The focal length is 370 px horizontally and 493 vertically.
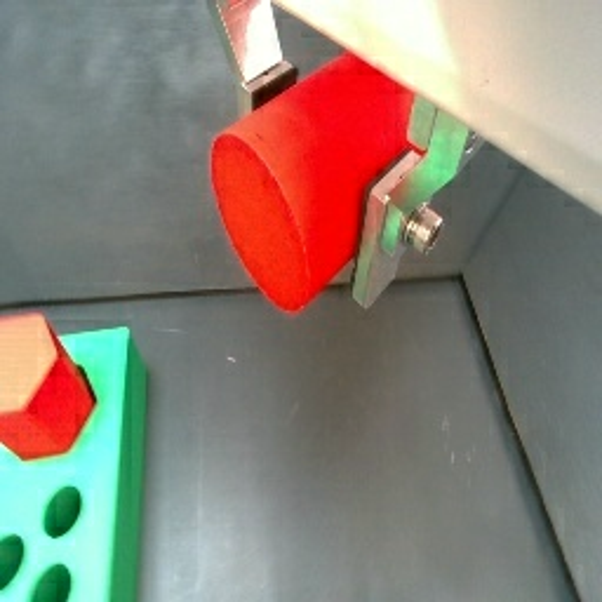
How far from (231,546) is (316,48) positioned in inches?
11.85

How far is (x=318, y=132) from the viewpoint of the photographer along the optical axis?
115 millimetres

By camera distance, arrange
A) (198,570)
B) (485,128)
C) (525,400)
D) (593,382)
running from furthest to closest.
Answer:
(525,400)
(593,382)
(198,570)
(485,128)

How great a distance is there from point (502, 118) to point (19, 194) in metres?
0.369

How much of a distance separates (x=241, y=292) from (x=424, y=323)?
0.568 feet

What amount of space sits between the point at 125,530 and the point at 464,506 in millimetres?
236

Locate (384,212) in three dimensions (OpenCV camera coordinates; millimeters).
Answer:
(26, -20, 107)

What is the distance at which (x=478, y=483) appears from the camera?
0.917 feet

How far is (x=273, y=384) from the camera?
309 millimetres

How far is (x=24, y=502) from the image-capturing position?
8.40 inches

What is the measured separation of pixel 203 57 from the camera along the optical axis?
305 millimetres

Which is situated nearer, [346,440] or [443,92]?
[443,92]

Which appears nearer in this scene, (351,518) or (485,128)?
(485,128)

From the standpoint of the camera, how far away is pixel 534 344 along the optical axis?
0.979 ft

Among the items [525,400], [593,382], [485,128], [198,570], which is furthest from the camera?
[525,400]

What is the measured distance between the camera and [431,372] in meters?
0.320

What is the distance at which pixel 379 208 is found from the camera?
0.351 feet

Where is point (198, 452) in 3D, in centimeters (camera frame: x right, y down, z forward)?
(-7.3, 8.5, 28.0)

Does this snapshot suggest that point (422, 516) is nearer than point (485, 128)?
No

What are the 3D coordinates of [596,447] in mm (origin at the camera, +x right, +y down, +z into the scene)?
(211, 76, 254)

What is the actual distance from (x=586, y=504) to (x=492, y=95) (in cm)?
28.1

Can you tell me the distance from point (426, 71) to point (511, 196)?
1.089ft

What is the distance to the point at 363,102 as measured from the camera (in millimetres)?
124
